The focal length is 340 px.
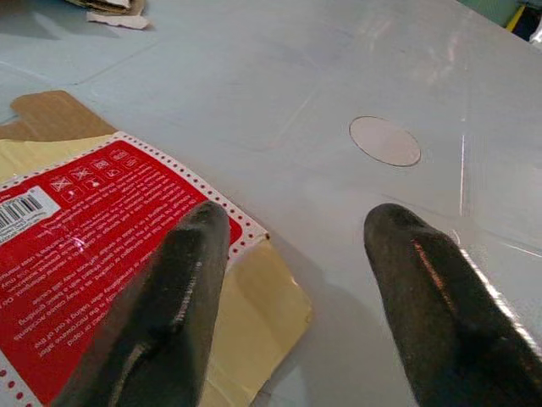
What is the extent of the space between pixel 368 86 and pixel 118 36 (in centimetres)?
18.2

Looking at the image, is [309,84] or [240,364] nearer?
[240,364]

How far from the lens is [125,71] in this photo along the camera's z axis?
208 millimetres

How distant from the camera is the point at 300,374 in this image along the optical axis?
0.364 ft

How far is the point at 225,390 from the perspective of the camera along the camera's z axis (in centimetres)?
10.1

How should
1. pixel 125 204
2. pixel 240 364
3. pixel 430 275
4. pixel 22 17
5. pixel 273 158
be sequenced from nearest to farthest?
1. pixel 430 275
2. pixel 240 364
3. pixel 125 204
4. pixel 273 158
5. pixel 22 17

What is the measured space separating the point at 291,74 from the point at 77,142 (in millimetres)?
155

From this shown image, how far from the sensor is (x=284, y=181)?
17.4 centimetres

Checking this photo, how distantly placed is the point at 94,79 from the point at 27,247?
12.0 centimetres

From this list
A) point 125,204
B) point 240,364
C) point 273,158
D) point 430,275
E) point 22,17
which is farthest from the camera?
point 22,17

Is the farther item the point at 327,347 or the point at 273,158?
the point at 273,158

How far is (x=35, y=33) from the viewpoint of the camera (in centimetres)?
21.4

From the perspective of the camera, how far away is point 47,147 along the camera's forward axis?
5.98 inches

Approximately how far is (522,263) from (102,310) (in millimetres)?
191

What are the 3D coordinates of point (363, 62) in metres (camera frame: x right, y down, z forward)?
(0.083, -0.115, 0.295)

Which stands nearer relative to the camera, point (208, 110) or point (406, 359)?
point (406, 359)

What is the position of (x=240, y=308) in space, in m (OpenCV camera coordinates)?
(-0.009, 0.038, 0.117)

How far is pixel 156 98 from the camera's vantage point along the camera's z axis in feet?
0.646

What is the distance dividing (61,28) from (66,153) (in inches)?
4.95

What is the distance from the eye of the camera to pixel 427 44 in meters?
0.367

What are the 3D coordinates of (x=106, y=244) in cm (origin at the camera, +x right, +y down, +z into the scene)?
(-5.5, 1.6, 11.9)

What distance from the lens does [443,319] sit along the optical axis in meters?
0.062

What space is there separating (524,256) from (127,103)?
0.733 ft
